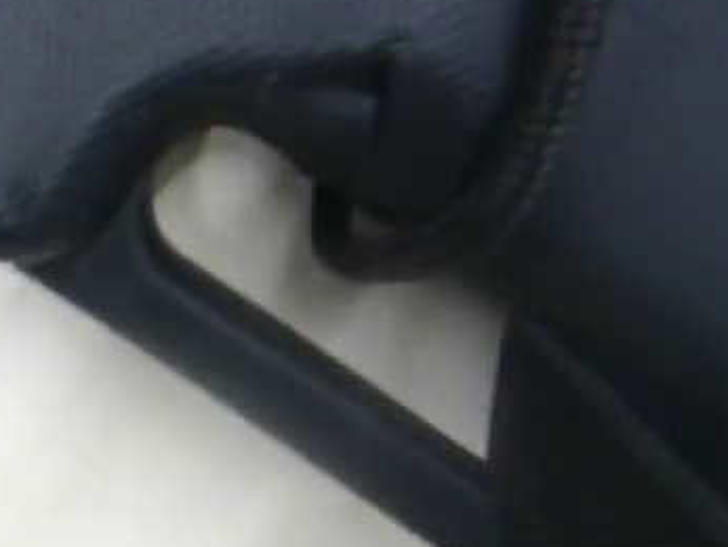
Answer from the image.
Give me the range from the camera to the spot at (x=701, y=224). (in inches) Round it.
6 in
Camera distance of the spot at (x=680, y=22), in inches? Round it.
5 in
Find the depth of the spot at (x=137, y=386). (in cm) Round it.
20 cm
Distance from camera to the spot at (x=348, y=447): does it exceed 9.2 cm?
yes
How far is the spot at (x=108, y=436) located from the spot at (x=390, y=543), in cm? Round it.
6 cm
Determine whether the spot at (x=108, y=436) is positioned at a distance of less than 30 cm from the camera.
yes
